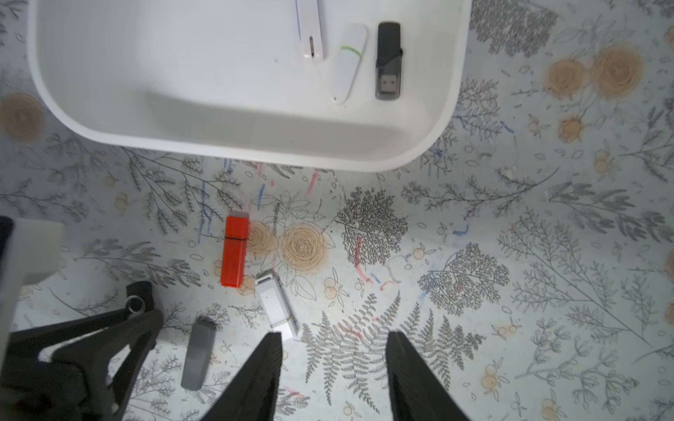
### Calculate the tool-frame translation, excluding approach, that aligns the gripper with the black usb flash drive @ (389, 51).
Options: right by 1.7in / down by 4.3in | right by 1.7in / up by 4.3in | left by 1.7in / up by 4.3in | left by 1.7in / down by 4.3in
right by 1.7in / up by 4.3in

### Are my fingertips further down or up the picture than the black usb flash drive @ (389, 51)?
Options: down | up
down

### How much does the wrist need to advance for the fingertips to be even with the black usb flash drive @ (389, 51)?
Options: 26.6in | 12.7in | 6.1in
6.1in

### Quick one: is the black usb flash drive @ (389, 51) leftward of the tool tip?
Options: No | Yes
No

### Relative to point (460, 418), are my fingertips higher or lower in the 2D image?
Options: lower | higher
higher

